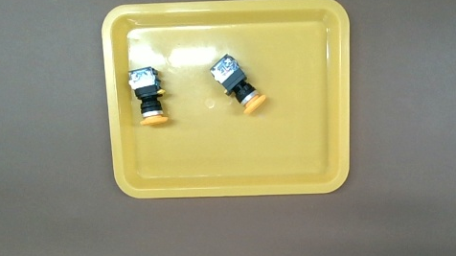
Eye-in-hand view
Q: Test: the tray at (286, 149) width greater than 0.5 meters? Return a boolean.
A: false
